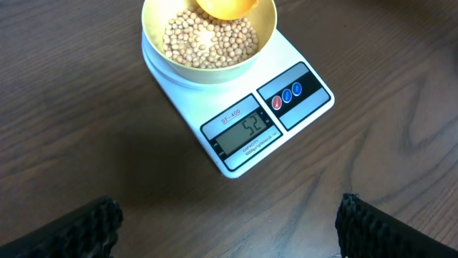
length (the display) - 5.1 centimetres
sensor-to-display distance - 23.9 centimetres
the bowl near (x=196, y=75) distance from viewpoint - 21.4 centimetres
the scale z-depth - 24.1 centimetres
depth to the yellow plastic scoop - 23.4 centimetres
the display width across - 2.0 centimetres
